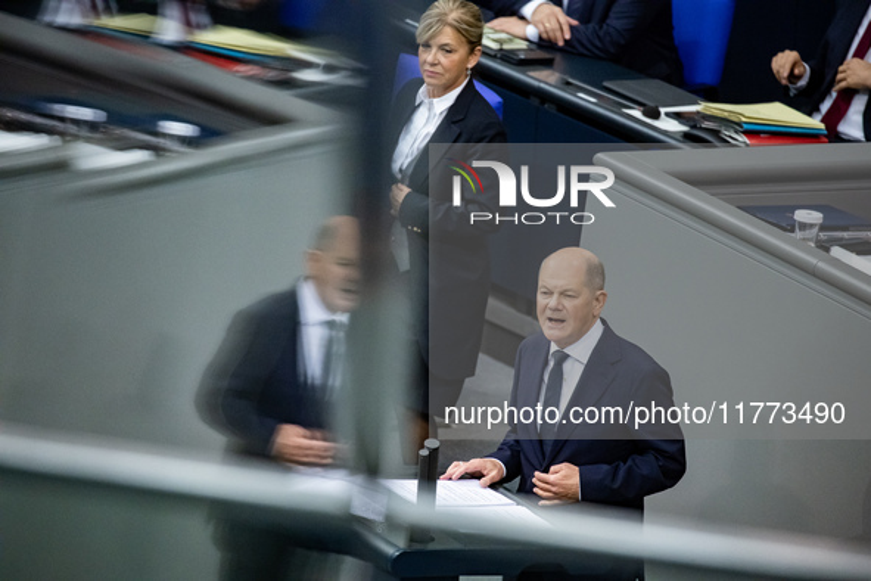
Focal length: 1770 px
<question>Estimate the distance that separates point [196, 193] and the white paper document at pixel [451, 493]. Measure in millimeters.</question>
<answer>1907 mm</answer>
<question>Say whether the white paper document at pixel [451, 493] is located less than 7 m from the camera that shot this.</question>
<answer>yes</answer>
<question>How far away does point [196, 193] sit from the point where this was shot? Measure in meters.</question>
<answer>3.056 m</answer>
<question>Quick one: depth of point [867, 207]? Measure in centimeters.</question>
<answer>650.6 cm</answer>
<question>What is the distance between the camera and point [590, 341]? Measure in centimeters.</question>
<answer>550.3 cm</answer>
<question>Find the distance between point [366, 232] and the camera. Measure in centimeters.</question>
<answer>292.0 cm</answer>
